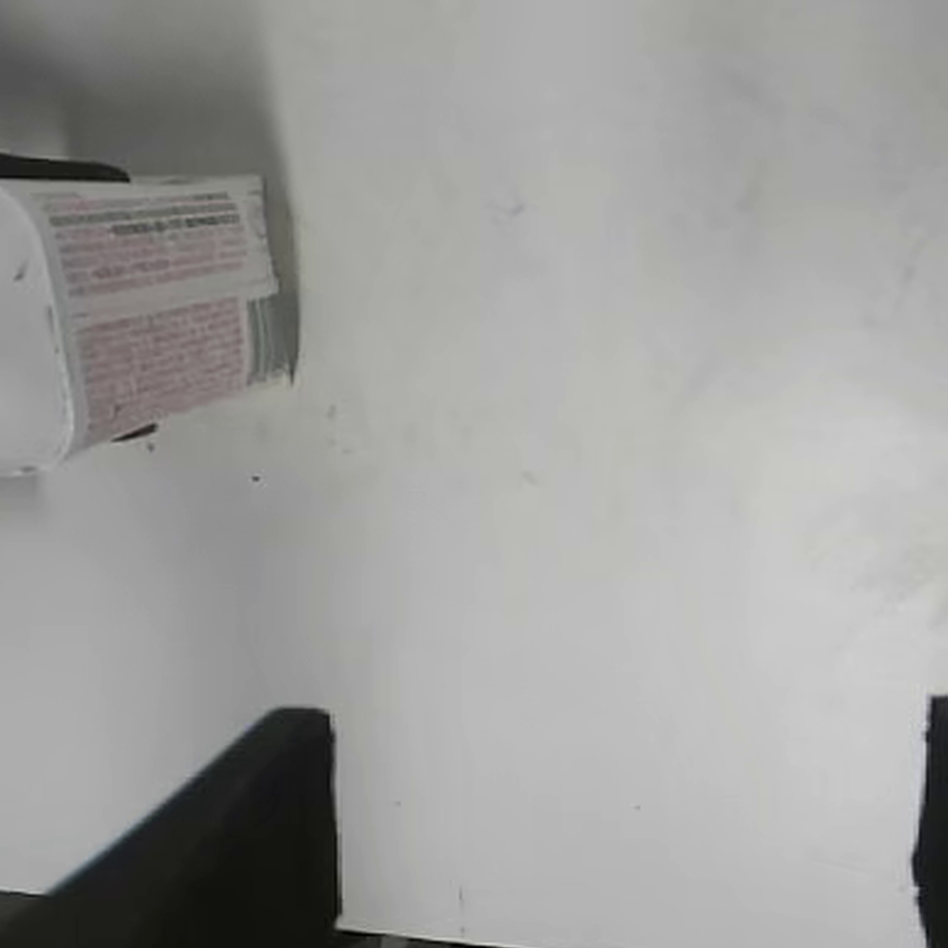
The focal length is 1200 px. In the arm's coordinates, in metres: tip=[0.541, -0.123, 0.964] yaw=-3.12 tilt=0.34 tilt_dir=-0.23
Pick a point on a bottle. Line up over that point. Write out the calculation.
Bottle: at (74, 318)
Where the gripper would land: (860, 407)
Offset right in the image ≈ -0.136 m
Offset up in the image ≈ 0.028 m
Image right, in the arm's axes = (cos(yaw), sin(yaw)) = (cos(-3.12), sin(-3.12)) = (-1.000, -0.022)
Image up, in the arm's axes = (-sin(yaw), cos(yaw)) = (0.022, -1.000)
Move = offset right * image right + offset up * image up = -0.136 * (-1.000, -0.022) + 0.028 * (0.022, -1.000) = (0.137, -0.025) m
Goal = tip + move = (0.541, -0.123) + (0.137, -0.025) = (0.678, -0.148) m
Length of the move = sqrt(0.137^2 + (-0.025)^2) = 0.139 m
Lined up already (within 0.02 m)? 0.139 >= 0.02, so no
